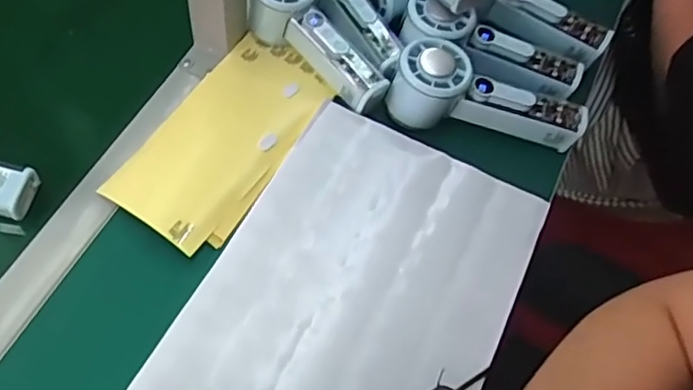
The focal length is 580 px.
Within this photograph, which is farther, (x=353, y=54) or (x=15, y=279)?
(x=353, y=54)

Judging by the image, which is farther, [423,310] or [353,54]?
[353,54]

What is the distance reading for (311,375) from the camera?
0.390 m

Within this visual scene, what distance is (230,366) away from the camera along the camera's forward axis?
382mm

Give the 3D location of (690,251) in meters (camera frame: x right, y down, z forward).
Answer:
(0.441, 0.071, 0.853)

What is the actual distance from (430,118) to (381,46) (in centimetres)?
7.6

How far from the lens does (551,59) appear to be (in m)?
0.535

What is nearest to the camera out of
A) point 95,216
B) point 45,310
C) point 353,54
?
point 45,310

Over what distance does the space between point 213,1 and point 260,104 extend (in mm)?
96

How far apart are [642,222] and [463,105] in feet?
1.449

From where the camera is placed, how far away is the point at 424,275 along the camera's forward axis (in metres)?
0.440

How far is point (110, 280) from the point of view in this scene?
1.326 ft

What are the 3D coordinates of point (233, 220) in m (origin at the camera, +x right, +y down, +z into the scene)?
(-0.088, 0.020, 0.447)

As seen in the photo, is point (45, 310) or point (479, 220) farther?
point (479, 220)

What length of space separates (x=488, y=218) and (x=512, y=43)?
16.2cm

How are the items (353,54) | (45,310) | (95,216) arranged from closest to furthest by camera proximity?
(45,310) → (95,216) → (353,54)

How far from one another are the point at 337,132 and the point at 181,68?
157 millimetres

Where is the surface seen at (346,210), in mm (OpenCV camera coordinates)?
(-2, 12, 456)

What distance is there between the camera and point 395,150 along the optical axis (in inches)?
19.39

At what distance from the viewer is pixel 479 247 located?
45.8cm

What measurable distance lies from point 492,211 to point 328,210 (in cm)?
12.7

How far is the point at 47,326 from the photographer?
15.26 inches

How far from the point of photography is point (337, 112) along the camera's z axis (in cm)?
49.8
